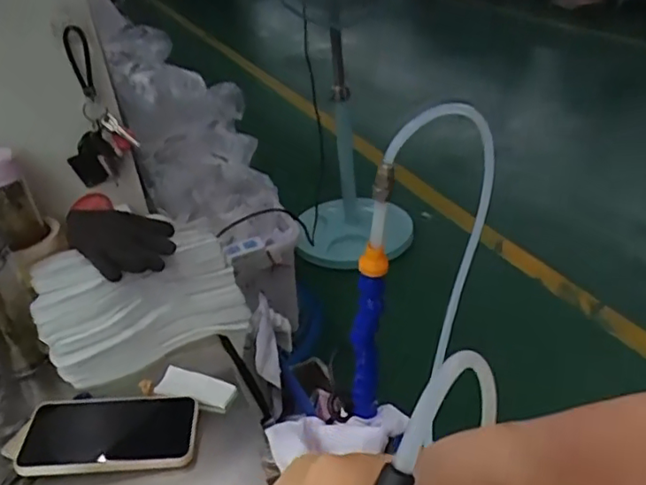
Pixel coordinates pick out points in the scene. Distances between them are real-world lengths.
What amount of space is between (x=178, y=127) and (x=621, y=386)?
5.047ft

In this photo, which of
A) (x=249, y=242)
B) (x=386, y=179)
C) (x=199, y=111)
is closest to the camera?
(x=386, y=179)

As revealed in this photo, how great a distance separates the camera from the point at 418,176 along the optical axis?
220.8cm

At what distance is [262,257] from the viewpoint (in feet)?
4.54

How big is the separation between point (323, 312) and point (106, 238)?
121.3 centimetres

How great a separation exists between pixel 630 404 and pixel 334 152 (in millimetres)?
1724

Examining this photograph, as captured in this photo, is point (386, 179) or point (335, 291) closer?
point (386, 179)

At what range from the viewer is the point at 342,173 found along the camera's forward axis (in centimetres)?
203.9

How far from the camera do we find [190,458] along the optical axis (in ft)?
1.75

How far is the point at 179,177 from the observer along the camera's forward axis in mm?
1561

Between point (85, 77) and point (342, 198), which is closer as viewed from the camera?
point (85, 77)

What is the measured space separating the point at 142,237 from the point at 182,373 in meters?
0.15

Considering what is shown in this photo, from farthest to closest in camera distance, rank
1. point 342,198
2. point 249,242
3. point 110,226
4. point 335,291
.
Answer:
point 342,198 > point 335,291 > point 249,242 > point 110,226

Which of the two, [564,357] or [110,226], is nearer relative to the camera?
[110,226]

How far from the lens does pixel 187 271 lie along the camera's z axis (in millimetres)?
667

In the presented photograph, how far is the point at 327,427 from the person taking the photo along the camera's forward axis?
529 mm

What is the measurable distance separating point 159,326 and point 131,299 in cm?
4.2

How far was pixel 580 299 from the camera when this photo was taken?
1772 mm

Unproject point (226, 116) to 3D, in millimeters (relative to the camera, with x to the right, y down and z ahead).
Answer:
(-299, -389, 1814)

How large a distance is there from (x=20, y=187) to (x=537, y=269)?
5.161 ft

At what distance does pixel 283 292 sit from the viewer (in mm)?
1462

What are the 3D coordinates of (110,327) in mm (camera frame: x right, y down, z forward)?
(-221, 88, 611)

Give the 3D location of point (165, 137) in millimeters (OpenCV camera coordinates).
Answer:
(-459, -307, 1718)
